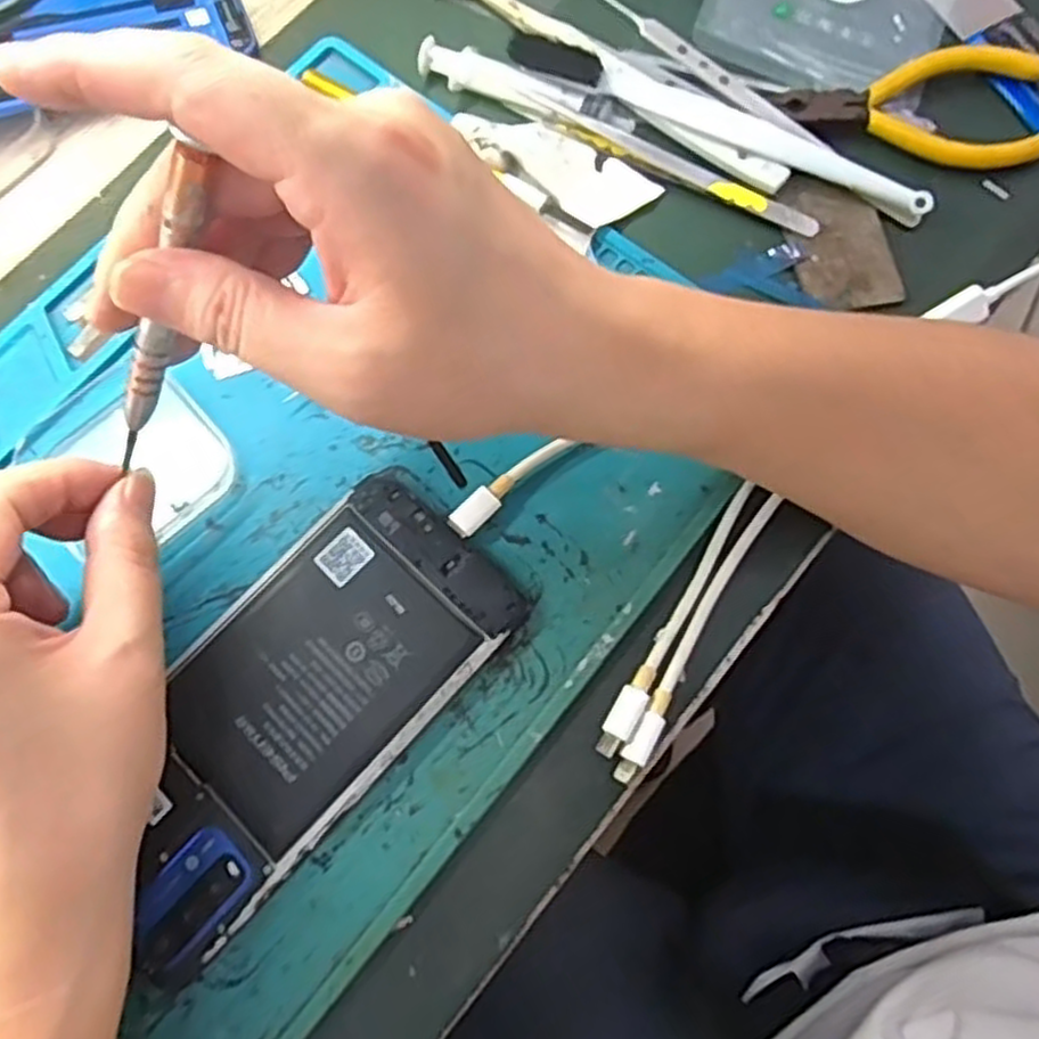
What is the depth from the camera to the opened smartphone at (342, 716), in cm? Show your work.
Opposite edges: (507, 574), (135, 973)
Actual size across the line of sight: about 17.6 cm
Size in pixels = sqrt((507 - 135)^2 + (973 - 574)^2) = 546 px
Focal length: about 830 px
Distance from the camera = focal length * actual size / size in pixels = 830 * 17.6 / 546 = 26.8 cm
